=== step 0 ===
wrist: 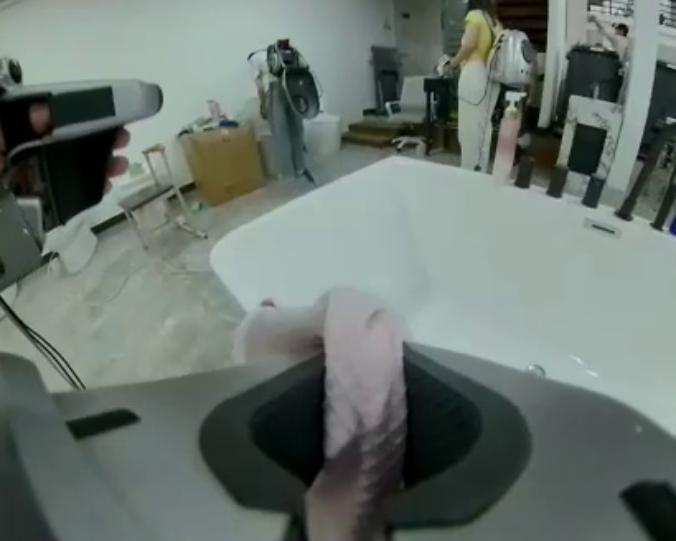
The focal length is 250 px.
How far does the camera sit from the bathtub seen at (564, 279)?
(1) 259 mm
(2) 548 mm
2
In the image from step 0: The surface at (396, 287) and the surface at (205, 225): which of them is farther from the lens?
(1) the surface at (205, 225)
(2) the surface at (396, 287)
1
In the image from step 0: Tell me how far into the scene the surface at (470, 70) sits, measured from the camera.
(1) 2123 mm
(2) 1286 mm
2
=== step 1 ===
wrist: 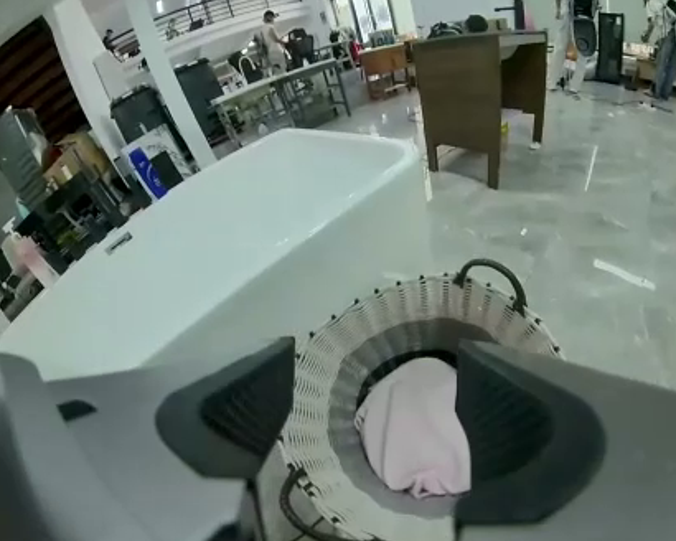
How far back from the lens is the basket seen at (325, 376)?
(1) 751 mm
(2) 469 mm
2
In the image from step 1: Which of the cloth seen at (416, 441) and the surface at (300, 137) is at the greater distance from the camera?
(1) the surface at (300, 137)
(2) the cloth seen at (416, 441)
1
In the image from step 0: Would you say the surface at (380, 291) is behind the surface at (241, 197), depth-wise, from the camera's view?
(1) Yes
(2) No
2
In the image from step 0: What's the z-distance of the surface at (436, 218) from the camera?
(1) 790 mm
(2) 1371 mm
1
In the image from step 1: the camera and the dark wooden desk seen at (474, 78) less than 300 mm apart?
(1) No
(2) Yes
1
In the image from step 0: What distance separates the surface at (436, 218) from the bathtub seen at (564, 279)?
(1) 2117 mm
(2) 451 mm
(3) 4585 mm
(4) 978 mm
2
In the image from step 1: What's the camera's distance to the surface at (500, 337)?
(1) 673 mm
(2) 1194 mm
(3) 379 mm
3
